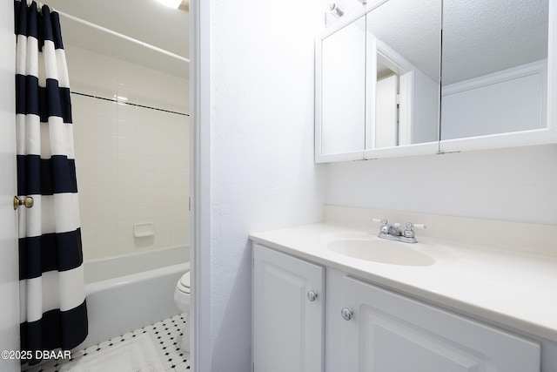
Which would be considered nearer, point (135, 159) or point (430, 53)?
point (430, 53)

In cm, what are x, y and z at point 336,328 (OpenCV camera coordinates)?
(18, 44, 69)

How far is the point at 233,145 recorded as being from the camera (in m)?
0.96

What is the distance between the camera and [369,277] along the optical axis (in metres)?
0.59

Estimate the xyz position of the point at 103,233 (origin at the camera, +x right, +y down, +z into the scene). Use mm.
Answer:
(-1566, 420, 2000)

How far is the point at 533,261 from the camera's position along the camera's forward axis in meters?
0.68

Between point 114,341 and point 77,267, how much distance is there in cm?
58

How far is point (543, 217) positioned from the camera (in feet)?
2.43

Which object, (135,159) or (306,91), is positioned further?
(135,159)

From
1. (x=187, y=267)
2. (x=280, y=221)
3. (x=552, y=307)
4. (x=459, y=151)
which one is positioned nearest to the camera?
(x=552, y=307)

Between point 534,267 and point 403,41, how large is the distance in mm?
970

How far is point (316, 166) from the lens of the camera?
131 cm

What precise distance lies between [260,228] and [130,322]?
1.30m

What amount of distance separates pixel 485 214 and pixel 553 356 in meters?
0.60

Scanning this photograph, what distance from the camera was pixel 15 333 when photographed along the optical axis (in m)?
0.92

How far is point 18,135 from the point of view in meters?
1.13

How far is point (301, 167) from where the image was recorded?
1.22 metres

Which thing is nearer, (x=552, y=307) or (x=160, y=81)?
(x=552, y=307)

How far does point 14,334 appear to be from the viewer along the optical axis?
2.95 ft

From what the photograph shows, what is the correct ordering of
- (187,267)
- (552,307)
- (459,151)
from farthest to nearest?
(187,267), (459,151), (552,307)

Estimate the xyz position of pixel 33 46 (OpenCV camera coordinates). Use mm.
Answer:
(-1284, -730, 1174)

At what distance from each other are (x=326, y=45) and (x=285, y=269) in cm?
116

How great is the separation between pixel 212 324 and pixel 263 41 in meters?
1.26
